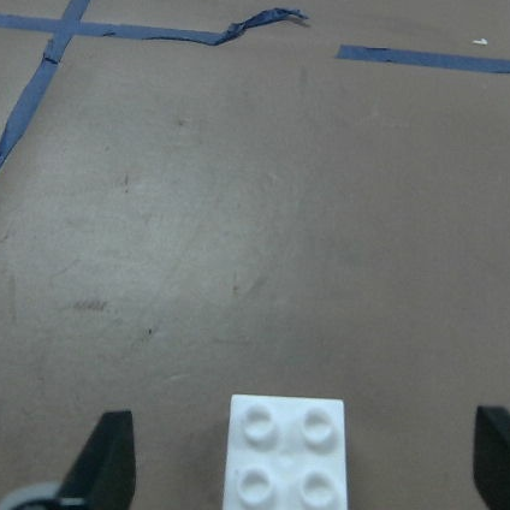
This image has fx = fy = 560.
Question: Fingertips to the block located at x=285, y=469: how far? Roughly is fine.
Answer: 2 centimeters

